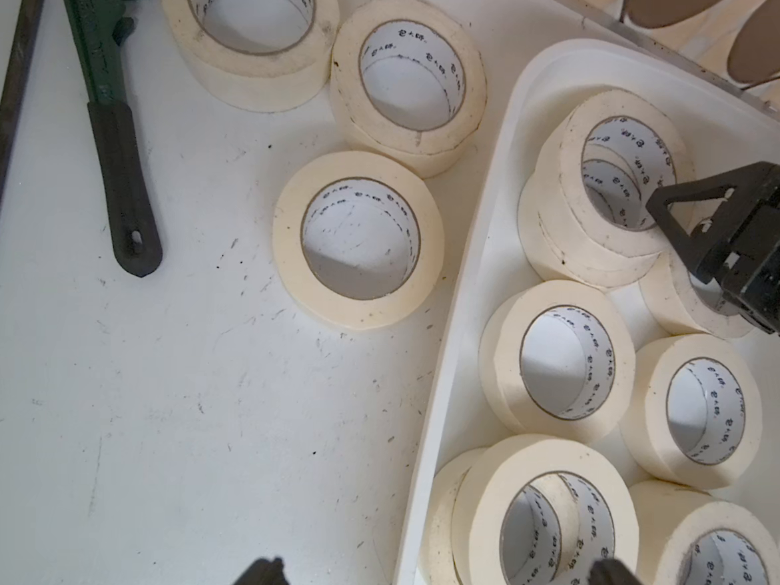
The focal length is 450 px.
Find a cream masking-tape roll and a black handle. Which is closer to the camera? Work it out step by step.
Cream masking-tape roll: at (358, 234), depth ≈ 33.8 cm
Black handle: at (132, 223), depth ≈ 28.5 cm
Depths: 28.5 < 33.8
Closer: black handle
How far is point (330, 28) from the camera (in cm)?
31.2
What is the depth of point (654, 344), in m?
0.372
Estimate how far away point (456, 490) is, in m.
0.293
